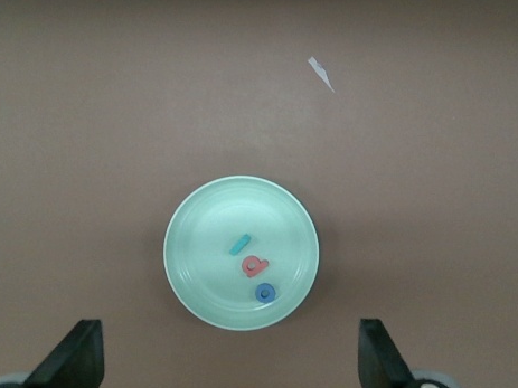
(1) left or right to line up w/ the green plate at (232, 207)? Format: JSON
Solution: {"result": "left"}
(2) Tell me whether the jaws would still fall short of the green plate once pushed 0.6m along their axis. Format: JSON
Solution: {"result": false}
